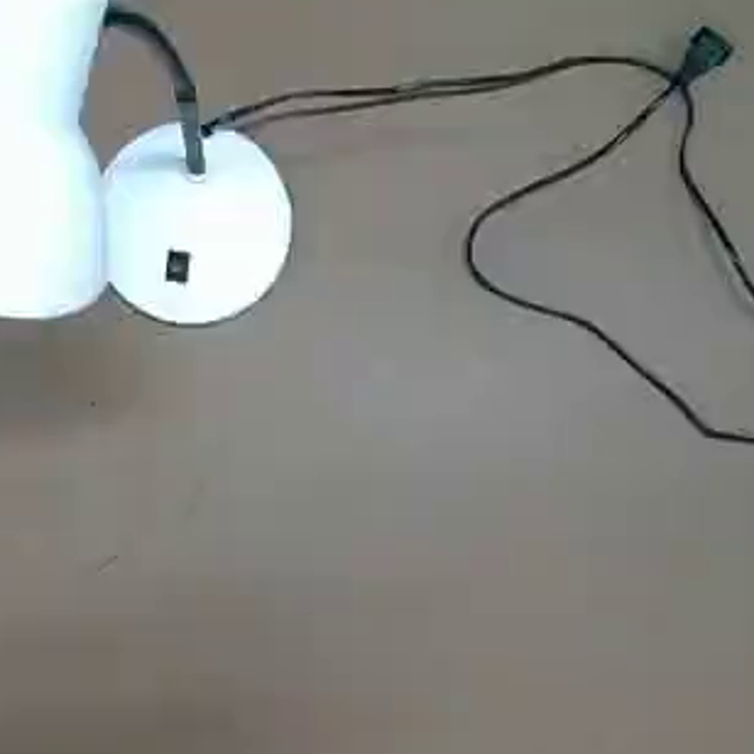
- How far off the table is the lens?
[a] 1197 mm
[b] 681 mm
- b
